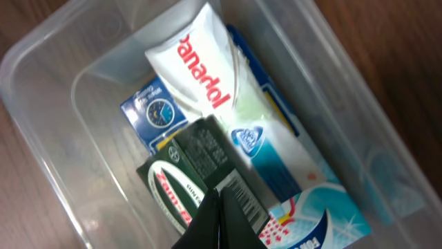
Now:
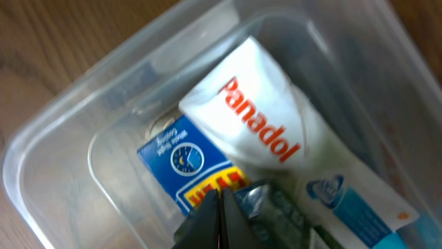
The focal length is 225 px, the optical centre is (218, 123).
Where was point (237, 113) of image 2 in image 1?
[185, 61]
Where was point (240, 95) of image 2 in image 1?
[189, 47]
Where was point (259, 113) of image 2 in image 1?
[201, 64]
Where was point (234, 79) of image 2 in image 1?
[188, 34]
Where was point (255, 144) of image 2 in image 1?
[195, 90]
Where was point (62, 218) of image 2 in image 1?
[56, 161]
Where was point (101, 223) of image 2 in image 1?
[87, 168]
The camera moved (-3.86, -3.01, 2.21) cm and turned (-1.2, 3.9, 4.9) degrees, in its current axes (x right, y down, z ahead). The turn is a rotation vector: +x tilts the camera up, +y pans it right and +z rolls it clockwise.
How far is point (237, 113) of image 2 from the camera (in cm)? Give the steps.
Match in image 1: (185, 61)
Lens distortion: small
Corrected for the turn = (185, 61) rotated by (1.2, -3.9, -4.9) degrees = (163, 59)
Shift in x = 163 - 237 = -74 px
Pixels from centre = 163 - 218 = -55 px
Depth = (focal length · move right - pixels from centre · move ahead) / shift = (225 · (-3.86) - (-55) · 2.21) / (-74) = (-868.5 - (-121.55)) / (-74) = -746.95 / (-74) = 10.1 cm
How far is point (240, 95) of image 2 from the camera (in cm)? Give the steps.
Match in image 1: (189, 47)
Lens distortion: small
Corrected for the turn = (189, 47) rotated by (1.2, -3.9, -4.9) degrees = (166, 44)
Shift in x = 166 - 240 = -74 px
Pixels from centre = 166 - 218 = -52 px
Depth = (focal length · move right - pixels from centre · move ahead) / shift = (225 · (-3.86) - (-52) · 2.21) / (-74) = (-868.5 - (-114.92)) / (-74) = -753.58 / (-74) = 10.2 cm
